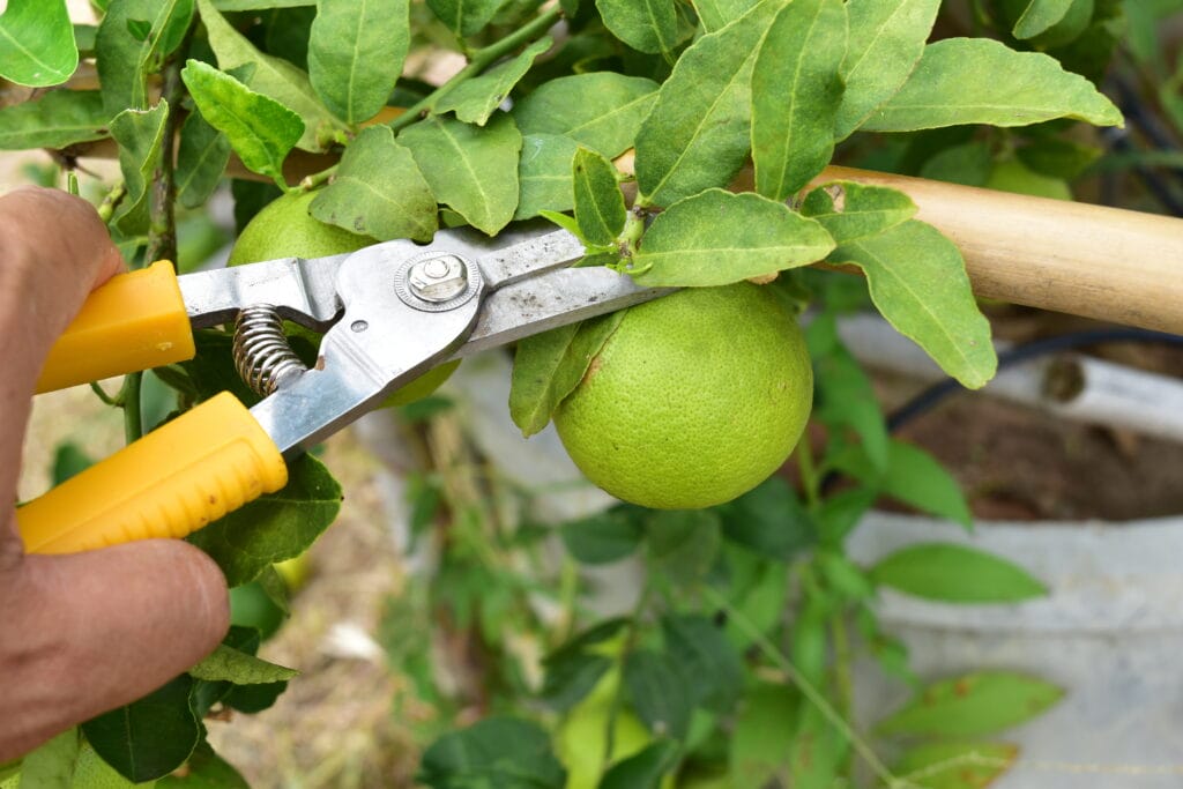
How wide does the hand have to open to take the pruning shears at x=296, y=404? Reply in plain English.
It's about 4.5 centimetres across.

What is the depth value of the dark green leaf at x=986, y=95? Reply in plain English.
Around 37.9 centimetres.

Give me the width of the metal spring at x=263, y=350, please. Reply in plain English.
Somewhere near 1.4 centimetres.

Not the length, the width: how wide is the yellow plastic handle at x=161, y=483? Reply in plain English.
I'd say 2.4 centimetres.

Find the true width of the unripe citrus fruit at x=692, y=399. Reply in plain English.
About 6.4 centimetres, judging by the image.

How far off is the unripe citrus fruit at x=692, y=399 from whoever took this picture? Reply in plain English.
Roughly 39.8 centimetres from the viewpoint.

